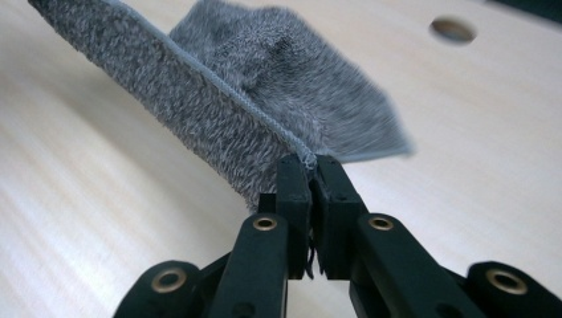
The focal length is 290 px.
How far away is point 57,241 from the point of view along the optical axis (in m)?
0.191

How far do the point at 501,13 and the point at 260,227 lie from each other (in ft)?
1.361

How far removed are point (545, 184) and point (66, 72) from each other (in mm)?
423

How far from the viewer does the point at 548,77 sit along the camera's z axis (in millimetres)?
280

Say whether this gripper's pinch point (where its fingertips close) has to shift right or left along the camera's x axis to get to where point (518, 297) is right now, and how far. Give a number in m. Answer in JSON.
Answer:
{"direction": "right", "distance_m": 0.034}

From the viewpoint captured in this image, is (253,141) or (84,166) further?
(84,166)

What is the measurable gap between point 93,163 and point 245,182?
0.483 ft

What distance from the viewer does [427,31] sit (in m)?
0.316

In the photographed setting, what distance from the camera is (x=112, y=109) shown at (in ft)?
0.822

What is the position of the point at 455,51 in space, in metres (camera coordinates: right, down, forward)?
(0.183, -0.113, 0.299)

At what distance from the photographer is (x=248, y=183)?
0.485 ft

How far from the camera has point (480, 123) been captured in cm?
24.9

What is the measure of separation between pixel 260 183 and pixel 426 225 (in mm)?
131

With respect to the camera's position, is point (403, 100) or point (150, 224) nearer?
point (150, 224)

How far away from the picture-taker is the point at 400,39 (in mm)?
308

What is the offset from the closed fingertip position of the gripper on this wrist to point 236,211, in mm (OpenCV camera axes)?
(-40, 31, 92)

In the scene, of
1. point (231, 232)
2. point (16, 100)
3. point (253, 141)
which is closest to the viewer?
point (253, 141)

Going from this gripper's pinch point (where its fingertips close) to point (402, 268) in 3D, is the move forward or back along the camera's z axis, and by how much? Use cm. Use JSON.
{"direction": "back", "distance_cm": 5.7}

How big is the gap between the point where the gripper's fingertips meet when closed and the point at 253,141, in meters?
0.037

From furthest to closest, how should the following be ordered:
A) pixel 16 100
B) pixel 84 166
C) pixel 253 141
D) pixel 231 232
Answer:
pixel 16 100, pixel 84 166, pixel 231 232, pixel 253 141

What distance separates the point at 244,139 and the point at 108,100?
0.182m

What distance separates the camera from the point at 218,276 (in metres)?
0.064

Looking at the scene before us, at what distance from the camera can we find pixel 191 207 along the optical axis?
0.673 feet

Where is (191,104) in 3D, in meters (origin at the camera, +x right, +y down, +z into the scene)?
(-0.050, -0.031, 0.162)

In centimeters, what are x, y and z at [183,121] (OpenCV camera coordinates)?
(-5.6, -2.2, 16.6)

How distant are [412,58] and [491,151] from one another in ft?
0.387

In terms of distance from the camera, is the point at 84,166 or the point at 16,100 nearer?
the point at 84,166
